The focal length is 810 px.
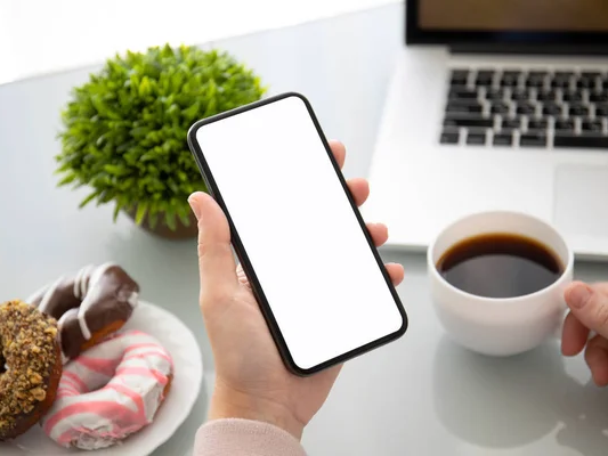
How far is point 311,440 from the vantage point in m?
0.67

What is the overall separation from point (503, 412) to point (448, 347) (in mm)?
80

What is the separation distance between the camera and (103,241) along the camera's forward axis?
0.85 m

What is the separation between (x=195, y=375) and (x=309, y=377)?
0.11m

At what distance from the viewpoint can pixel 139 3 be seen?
4.84 feet

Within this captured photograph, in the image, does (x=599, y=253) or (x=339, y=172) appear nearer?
(x=339, y=172)

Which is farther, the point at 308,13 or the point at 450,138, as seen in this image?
the point at 308,13

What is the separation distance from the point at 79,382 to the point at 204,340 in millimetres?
128

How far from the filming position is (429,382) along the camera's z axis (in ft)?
2.30

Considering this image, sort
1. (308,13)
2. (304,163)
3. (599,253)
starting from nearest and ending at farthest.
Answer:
1. (304,163)
2. (599,253)
3. (308,13)

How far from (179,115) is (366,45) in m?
0.44

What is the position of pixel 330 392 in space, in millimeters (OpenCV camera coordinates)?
(23, 142, 699)

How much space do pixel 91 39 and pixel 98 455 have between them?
0.97 m

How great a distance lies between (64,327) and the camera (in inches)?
26.1

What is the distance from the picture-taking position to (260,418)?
0.59m

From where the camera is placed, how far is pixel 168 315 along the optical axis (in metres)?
0.72

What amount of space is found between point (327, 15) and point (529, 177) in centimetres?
46

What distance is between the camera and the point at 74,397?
62cm

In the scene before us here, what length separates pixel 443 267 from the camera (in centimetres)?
69

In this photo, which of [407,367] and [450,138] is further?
[450,138]

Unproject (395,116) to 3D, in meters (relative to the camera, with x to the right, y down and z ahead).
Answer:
(0.10, -0.13, 0.93)

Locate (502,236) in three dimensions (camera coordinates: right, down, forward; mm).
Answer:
(170, 7, 697)

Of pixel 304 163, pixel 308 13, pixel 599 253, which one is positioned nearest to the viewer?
pixel 304 163
